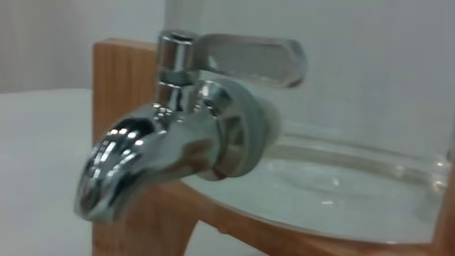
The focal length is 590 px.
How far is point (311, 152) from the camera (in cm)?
19.8
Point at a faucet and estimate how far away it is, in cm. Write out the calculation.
Position in the image: (203, 127)
Opposite edges: (148, 105), (253, 167)
Size in pixels = √((253 − 148)² + (167 − 105)²) = 122 px
Actual size ≈ 4.0 cm
Depth = focal length × actual size / size in pixels = 590 × 4.0 / 122 = 19.3 cm
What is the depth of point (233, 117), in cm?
18.6
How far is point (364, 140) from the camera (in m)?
0.190
